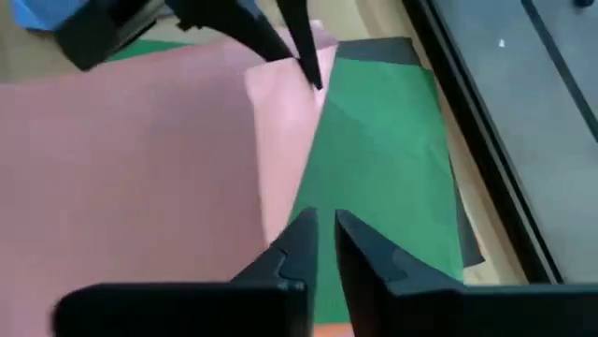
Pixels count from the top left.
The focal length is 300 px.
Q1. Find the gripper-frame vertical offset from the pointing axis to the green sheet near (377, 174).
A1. 4.4 centimetres down

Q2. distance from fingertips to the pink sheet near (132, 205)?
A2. 17.8 centimetres

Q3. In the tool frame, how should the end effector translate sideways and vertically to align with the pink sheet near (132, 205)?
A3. 13.6 centimetres left, then 4.8 centimetres down

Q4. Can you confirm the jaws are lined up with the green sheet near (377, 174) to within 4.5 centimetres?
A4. no

